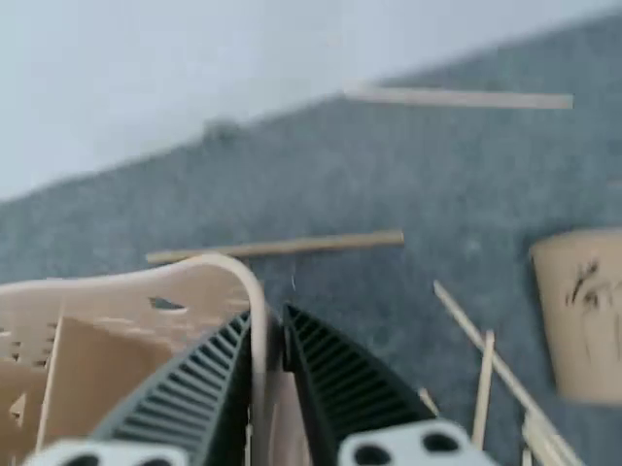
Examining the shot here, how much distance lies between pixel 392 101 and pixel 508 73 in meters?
0.084

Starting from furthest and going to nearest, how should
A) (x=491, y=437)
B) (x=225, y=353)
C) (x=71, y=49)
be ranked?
(x=71, y=49) > (x=491, y=437) > (x=225, y=353)

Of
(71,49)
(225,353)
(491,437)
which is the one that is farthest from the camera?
(71,49)

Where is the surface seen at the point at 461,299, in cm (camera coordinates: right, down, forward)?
(9.3, 4.1, 25.7)

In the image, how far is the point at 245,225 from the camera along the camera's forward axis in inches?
11.07

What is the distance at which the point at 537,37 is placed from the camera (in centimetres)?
31.7

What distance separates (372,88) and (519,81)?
100 mm

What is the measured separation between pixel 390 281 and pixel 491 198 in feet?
0.272

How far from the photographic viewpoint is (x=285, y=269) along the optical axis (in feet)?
0.889

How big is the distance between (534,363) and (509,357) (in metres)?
0.014

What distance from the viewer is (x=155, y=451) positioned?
2.76 inches

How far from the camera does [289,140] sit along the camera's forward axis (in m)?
0.299

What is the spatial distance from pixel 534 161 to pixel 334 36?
0.537 ft

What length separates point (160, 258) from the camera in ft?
0.921

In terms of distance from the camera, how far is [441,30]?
0.322m

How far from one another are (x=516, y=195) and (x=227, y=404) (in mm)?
246

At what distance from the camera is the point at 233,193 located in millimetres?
288

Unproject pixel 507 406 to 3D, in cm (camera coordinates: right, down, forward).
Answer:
(11.1, 9.6, 24.0)

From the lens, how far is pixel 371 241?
0.273m

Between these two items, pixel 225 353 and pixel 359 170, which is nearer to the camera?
pixel 225 353

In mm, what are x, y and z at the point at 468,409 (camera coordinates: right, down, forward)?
(90, 98, 240)

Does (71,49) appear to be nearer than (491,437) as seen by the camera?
No
